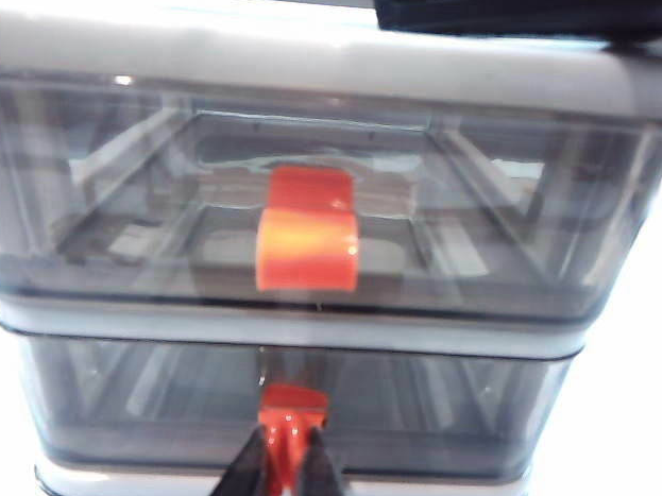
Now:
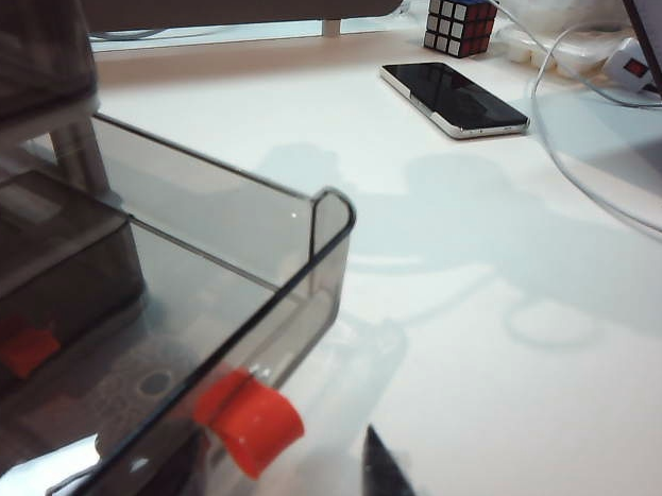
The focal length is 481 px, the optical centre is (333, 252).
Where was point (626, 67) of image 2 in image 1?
out of view
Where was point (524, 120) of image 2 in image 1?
out of view
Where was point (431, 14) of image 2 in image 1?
out of view
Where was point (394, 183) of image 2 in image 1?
out of view
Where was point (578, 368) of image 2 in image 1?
out of view
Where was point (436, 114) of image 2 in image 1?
out of view
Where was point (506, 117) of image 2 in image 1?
out of view
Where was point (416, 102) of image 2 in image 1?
out of view
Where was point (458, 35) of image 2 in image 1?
out of view
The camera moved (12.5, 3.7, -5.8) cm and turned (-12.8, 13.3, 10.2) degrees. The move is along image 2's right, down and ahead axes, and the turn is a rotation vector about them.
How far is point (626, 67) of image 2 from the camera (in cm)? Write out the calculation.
Same point in image 1: out of view, so can't triangulate
Depth by eye ≈ 48.5 cm
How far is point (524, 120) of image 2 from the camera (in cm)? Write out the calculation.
Same point in image 1: out of view, so can't triangulate
Depth by eye ≈ 41.2 cm
